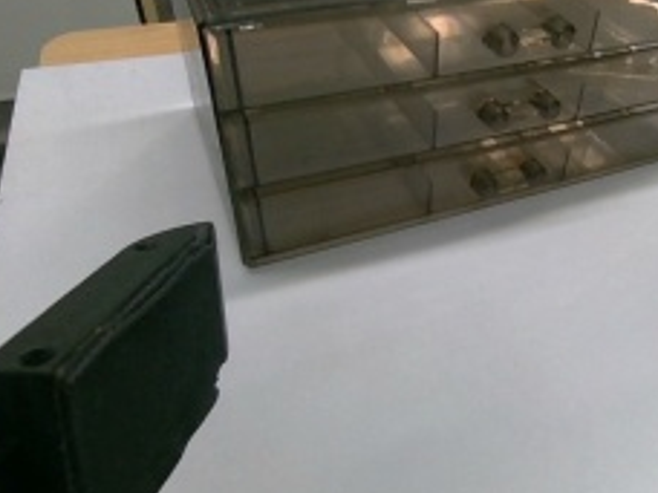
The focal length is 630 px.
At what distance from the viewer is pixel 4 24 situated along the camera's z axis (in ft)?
4.234

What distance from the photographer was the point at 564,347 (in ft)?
0.737

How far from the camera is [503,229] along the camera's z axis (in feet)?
0.893

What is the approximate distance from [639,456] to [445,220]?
0.414ft

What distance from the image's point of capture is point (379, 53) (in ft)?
0.706

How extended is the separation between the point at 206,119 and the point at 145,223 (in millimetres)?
59

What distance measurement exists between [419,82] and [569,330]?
110 mm

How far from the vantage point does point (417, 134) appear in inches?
9.56

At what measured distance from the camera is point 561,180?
0.285 meters

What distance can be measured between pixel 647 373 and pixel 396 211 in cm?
11.7

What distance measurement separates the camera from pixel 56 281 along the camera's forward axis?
264mm

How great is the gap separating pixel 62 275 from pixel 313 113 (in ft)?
0.398

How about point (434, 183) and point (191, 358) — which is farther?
point (434, 183)

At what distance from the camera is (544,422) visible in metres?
0.204

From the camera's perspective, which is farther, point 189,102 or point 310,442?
point 189,102

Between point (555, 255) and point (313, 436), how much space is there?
12.7cm

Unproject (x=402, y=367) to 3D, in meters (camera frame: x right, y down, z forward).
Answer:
(0.027, 0.043, 0.224)

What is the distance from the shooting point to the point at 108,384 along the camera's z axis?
0.227ft

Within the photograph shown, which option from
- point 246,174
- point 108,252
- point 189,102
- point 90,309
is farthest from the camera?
point 189,102

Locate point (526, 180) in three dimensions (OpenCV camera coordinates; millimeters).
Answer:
(91, -30, 278)

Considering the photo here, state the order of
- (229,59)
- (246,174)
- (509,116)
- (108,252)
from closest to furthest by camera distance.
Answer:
(229,59) → (246,174) → (509,116) → (108,252)

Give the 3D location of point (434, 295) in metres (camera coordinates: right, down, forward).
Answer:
(0.042, 0.019, 0.247)

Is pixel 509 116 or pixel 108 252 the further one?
pixel 108 252
